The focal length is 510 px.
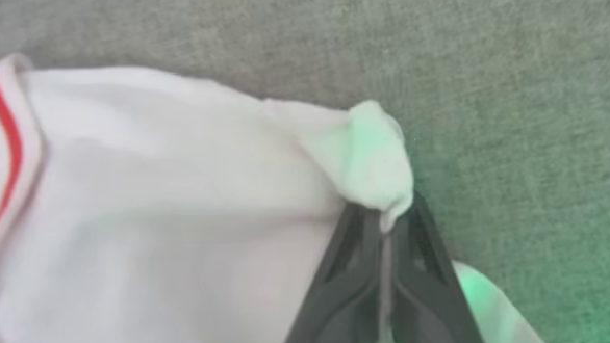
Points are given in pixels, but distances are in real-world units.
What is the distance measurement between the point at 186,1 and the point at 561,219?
0.299ft

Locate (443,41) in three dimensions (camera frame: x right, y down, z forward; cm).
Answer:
(2.7, -2.5, 9.6)

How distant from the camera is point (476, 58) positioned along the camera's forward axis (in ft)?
0.307

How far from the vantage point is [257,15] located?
11.0cm

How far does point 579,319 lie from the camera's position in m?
0.092

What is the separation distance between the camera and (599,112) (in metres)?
0.087

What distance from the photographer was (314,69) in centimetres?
10.7

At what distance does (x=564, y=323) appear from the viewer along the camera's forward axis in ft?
0.310

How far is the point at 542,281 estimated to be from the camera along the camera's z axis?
93 mm

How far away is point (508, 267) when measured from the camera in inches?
3.84

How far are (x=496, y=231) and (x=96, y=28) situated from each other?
0.330 feet

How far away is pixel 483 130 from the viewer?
3.71 inches

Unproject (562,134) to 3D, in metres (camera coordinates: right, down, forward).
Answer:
(0.048, -0.006, 0.090)

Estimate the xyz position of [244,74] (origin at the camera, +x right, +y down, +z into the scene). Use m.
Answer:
(-0.013, -0.021, 0.112)
